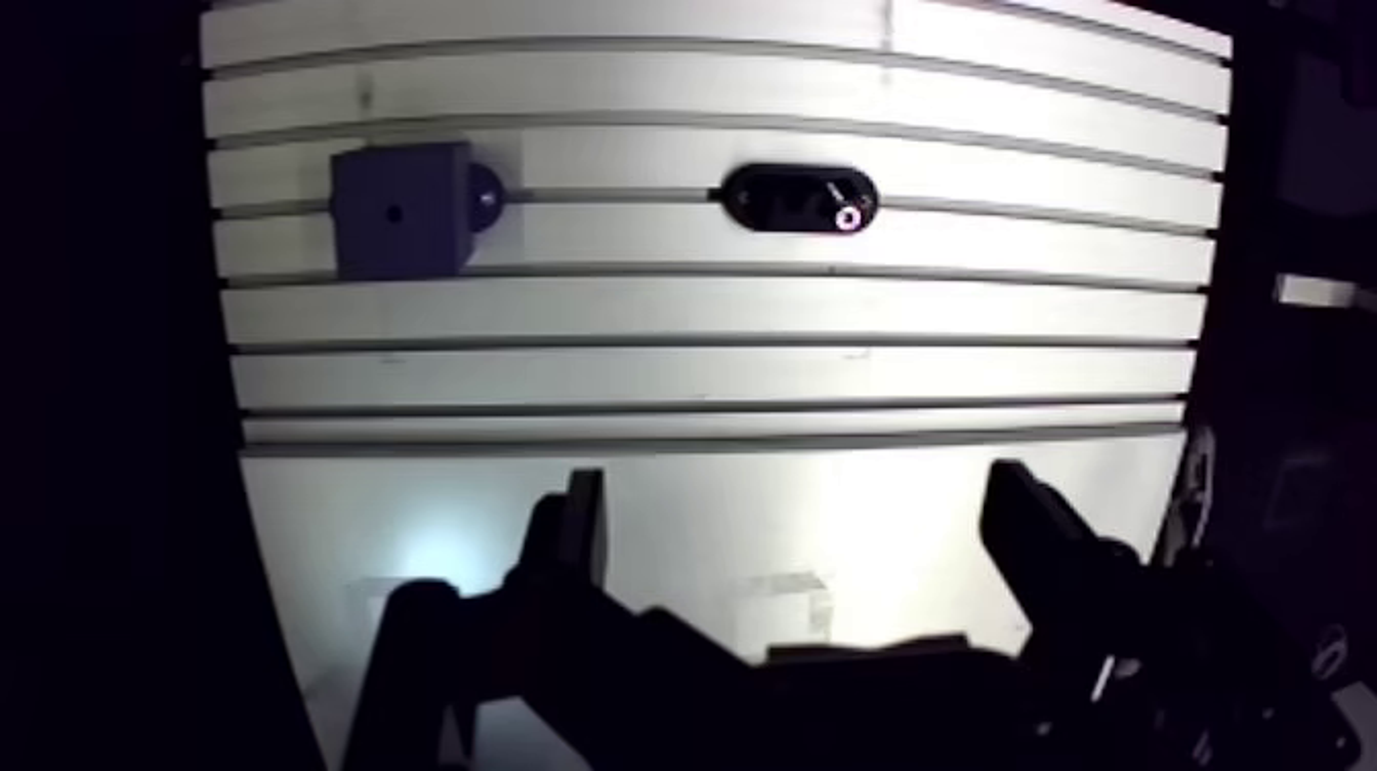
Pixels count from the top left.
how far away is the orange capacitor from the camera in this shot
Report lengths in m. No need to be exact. I can't answer that: there isn't an orange capacitor in the photo.
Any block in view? yes
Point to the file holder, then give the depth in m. No file holder in view, so I can't say.
